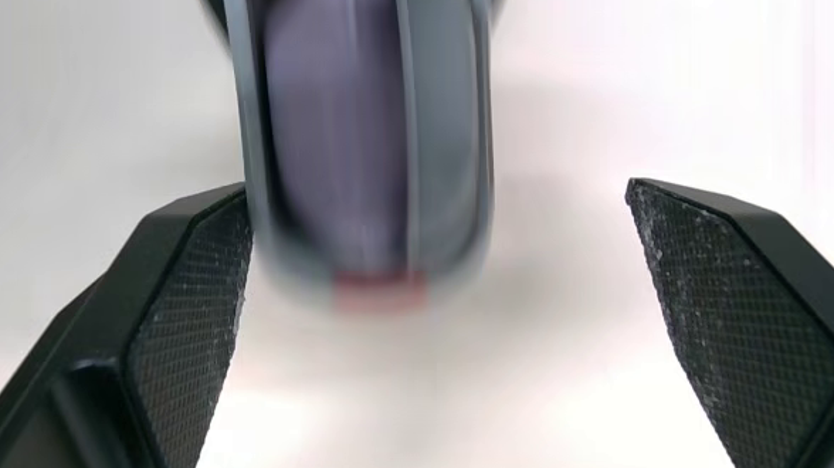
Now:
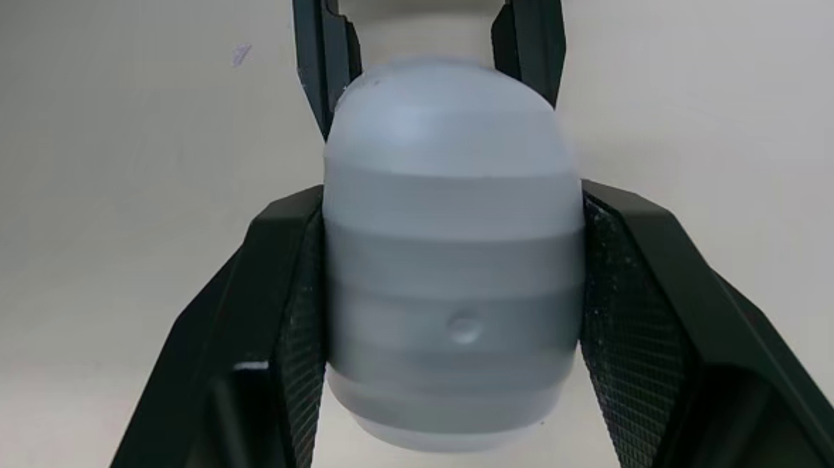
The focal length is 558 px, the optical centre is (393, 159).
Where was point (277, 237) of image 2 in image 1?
on the gripper
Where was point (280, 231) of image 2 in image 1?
on the gripper
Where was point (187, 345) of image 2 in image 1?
on the gripper
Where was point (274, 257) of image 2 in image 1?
on the gripper
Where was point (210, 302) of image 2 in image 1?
on the gripper
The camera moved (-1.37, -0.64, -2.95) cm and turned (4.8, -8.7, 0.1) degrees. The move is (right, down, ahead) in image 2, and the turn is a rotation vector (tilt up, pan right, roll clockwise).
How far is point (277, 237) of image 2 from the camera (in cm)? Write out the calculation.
Same point in image 1: it moves with the camera, so can't triangulate
Estimated depth: about 7.4 cm
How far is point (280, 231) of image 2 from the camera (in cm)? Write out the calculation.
Same point in image 1: it moves with the camera, so can't triangulate
Estimated depth: about 7.5 cm
